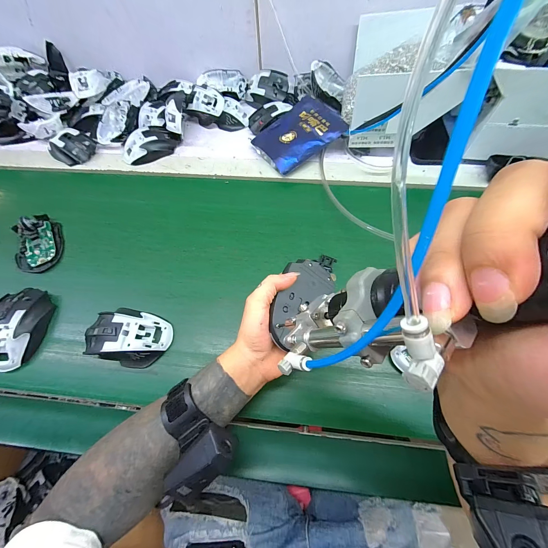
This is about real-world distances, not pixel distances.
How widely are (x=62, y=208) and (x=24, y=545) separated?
0.505m

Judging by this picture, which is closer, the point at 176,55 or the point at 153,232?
the point at 153,232

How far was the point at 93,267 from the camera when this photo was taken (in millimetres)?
437

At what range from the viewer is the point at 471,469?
0.158 meters

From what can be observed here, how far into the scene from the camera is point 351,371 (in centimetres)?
34.5

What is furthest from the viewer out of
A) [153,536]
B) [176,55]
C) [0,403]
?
[176,55]

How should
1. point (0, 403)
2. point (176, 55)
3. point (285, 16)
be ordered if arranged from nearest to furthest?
point (0, 403)
point (285, 16)
point (176, 55)

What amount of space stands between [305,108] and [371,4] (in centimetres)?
20.7

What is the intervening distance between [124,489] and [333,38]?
0.777 metres

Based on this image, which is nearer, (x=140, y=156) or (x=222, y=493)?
(x=222, y=493)

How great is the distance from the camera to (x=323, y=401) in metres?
0.337

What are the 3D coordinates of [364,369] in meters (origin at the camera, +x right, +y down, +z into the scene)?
(0.119, 0.125, 0.342)

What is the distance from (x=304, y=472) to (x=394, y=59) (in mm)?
662

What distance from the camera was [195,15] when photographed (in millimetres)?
532

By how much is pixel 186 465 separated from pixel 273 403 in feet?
0.416

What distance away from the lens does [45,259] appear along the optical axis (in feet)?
1.430

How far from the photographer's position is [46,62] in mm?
609

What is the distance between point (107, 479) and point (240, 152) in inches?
21.07

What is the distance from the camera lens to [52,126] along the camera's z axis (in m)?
0.549

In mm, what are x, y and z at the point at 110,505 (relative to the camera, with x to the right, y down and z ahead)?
(-146, 206, 231)

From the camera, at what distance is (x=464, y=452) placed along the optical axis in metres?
0.169

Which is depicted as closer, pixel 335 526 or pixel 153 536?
pixel 335 526

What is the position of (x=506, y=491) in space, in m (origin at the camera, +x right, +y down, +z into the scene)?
(0.129, 0.121, 0.144)
